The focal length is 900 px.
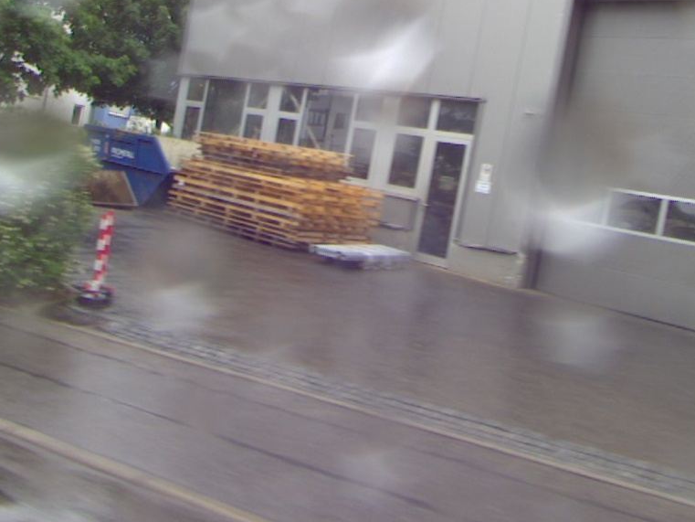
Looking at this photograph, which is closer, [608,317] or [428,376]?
[428,376]

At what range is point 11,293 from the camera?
835 cm

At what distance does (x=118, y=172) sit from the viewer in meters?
18.6

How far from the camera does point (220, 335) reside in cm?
822

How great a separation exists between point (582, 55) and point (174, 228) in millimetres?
8350

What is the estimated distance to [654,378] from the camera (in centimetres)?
963

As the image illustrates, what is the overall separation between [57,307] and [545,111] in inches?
391

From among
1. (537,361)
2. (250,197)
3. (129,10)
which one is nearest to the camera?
(537,361)

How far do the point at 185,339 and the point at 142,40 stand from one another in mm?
22221

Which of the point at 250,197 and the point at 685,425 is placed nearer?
the point at 685,425

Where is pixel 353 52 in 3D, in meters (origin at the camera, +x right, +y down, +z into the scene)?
(0.13, -4.27, 18.99)

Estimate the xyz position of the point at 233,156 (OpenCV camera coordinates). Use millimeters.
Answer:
(-2183, -1916, 17031)

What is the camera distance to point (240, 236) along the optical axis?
1662 centimetres

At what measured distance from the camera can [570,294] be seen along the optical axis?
51.4 feet

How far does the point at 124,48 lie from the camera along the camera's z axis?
88.3 feet

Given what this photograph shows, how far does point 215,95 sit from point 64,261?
18956 millimetres

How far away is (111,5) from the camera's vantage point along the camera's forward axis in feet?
88.7

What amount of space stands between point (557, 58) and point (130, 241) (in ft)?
25.9

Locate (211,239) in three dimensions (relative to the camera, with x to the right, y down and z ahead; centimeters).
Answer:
(-235, -36, 1544)

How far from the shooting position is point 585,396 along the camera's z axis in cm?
802

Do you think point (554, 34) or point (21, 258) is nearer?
point (21, 258)

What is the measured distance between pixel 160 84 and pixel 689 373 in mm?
20670

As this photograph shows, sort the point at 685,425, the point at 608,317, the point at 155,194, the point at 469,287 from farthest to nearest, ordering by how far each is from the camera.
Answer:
the point at 155,194, the point at 469,287, the point at 608,317, the point at 685,425
